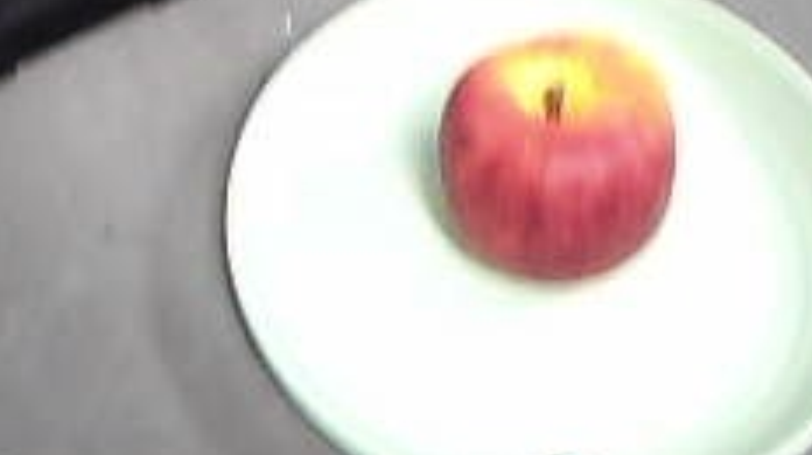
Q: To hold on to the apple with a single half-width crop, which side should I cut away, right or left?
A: left
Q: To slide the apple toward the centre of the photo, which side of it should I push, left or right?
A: right
